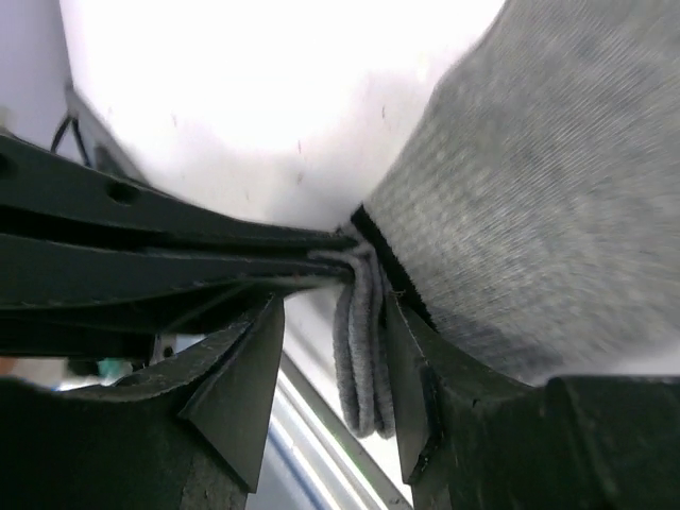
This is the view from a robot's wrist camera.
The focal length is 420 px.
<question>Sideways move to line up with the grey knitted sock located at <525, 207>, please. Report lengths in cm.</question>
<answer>right: 5.5</answer>
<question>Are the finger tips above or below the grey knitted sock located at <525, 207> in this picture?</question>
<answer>below</answer>
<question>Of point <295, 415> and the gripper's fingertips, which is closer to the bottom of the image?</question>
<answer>point <295, 415></answer>
